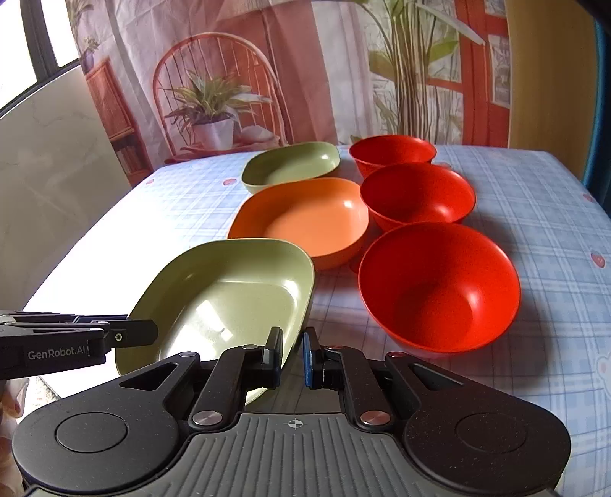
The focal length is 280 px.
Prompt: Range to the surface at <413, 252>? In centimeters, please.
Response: 21.7

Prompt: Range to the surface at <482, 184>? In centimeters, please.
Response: 32.3

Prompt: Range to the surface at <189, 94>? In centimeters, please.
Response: 62.8

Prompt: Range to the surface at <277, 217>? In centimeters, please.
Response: 35.2

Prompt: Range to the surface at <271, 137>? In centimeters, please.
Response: 66.3

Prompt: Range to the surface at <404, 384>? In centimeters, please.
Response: 7.0

